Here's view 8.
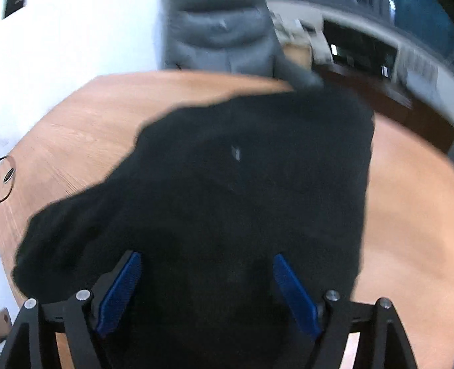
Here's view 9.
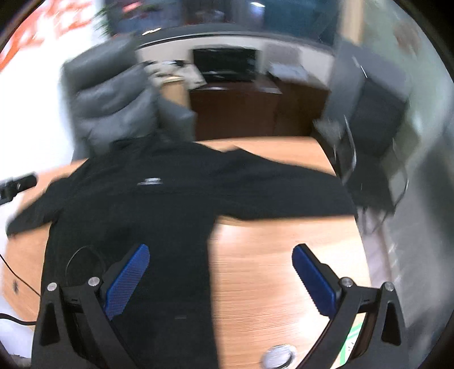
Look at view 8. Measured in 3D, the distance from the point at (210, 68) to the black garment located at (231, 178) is 41.8 inches.
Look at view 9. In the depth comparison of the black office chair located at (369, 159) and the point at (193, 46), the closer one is the black office chair located at (369, 159).
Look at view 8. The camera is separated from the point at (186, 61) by 39.7 inches.
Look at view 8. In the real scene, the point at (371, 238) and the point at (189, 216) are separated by 8.8 inches, point to point.
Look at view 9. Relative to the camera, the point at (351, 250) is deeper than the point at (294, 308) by 1.7 inches.
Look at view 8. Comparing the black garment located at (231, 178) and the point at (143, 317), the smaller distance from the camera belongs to the point at (143, 317).
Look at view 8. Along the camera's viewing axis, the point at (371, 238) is 8.1 inches out.
